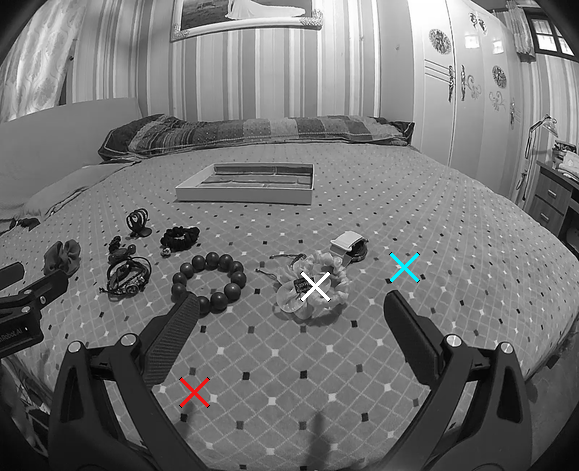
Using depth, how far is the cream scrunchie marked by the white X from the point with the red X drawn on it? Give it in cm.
About 17 cm
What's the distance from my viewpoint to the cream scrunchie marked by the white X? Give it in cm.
About 24 cm
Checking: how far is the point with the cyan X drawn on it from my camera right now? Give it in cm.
About 28 cm
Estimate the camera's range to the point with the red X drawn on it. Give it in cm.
About 15 cm
